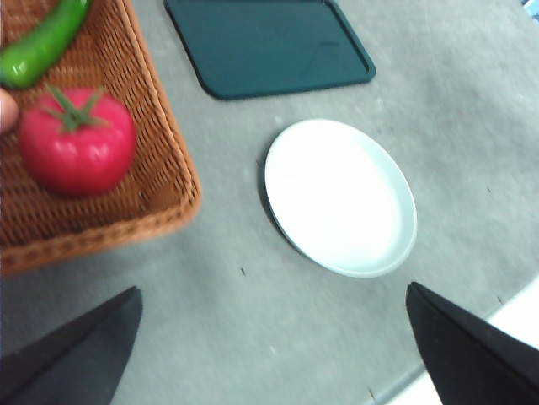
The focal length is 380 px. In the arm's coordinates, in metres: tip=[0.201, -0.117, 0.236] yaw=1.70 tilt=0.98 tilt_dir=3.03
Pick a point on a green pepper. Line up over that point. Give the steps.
Green pepper: pixel (42, 42)
Spot straight below the gripper: (186, 388)
Gap right in the image ≈ -0.162 m
Gap up in the image ≈ 0.256 m
Image right, in the arm's axes = (cos(yaw), sin(yaw)) = (cos(1.70), sin(1.70)) = (-0.129, 0.992)
Image up, in the arm's axes = (-sin(yaw), cos(yaw)) = (-0.992, -0.129)
Move = gap right * image right + gap up * image up = -0.162 * (-0.129, 0.992) + 0.256 * (-0.992, -0.129) = (-0.233, -0.194) m
Goal = tip + move = (0.201, -0.117) + (-0.233, -0.194) = (-0.032, -0.311) m
Distance to move = sqrt((-0.233)^2 + (-0.194)^2) = 0.303 m
Lined up before the move (within 0.02 m)? 0.303 >= 0.02, so no
